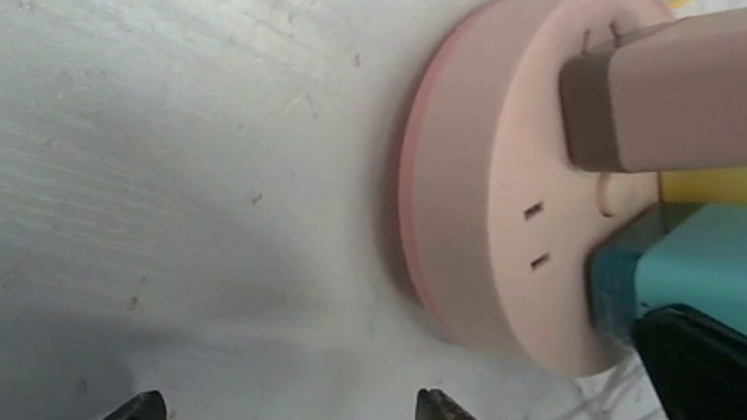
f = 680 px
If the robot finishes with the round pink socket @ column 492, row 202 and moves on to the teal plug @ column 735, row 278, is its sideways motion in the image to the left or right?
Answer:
Right
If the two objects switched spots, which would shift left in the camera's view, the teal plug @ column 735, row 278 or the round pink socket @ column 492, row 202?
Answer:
The teal plug
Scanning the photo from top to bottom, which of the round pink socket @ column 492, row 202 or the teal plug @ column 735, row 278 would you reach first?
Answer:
The round pink socket
